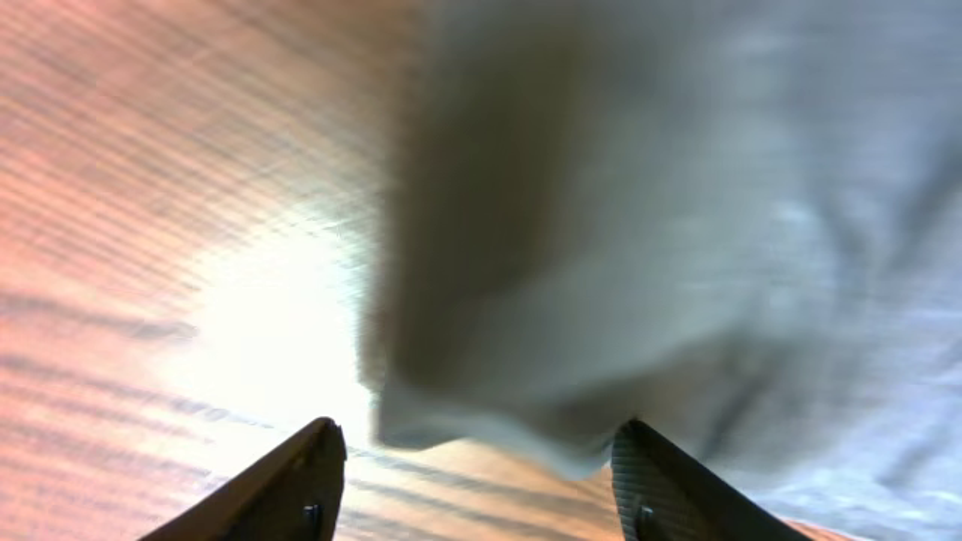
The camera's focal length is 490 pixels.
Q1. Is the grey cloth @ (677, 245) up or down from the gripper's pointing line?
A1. For pointing at the grey cloth @ (677, 245), the required vertical shift in the gripper frame is up.

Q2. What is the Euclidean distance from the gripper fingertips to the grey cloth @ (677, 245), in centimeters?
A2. From the fingertips, the distance to the grey cloth @ (677, 245) comes to 5.6cm.

